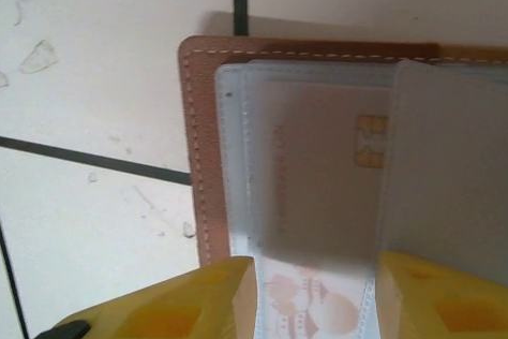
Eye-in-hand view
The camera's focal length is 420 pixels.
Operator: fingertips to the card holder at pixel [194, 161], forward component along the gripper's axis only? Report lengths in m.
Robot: roughly 0.023 m
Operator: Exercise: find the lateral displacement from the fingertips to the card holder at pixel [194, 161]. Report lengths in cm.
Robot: 3.0 cm left
